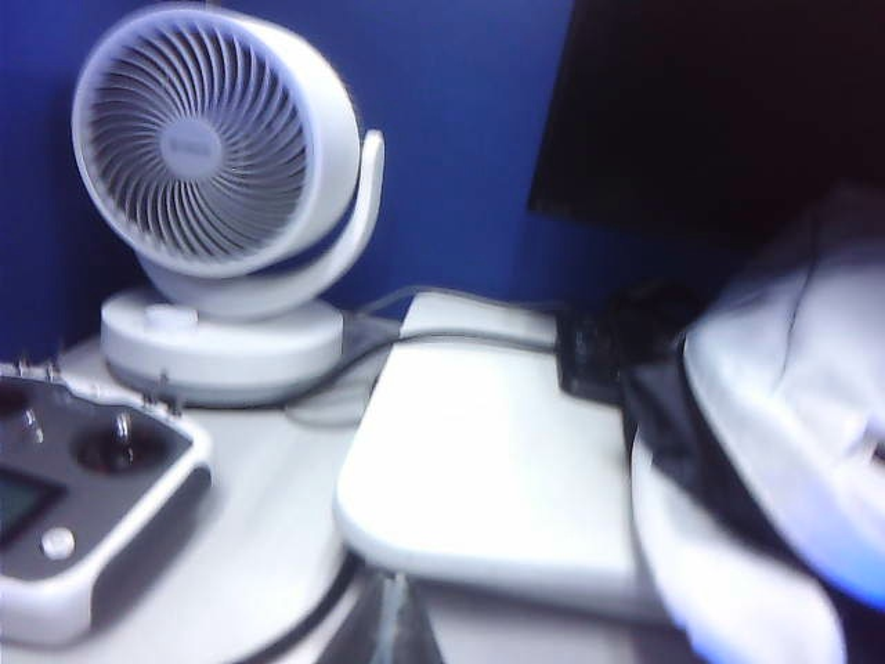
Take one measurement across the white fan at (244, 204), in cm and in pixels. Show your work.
Physical size ~ 22.2 cm
Edge pixels: (96, 204), (378, 204)
Size in pixels = 378 - 96 = 282 px
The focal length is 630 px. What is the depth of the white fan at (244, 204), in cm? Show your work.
Distance = focal length * physical size / size in pixels = 630 * 22.2 / 282 = 49.6 cm
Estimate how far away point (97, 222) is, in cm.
55.2
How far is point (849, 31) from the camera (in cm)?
50.5
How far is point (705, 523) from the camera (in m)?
0.325
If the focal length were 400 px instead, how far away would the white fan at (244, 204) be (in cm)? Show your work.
Distance = focal length * physical size / size in pixels = 400 * 22.2 / 282 = 31.5 cm
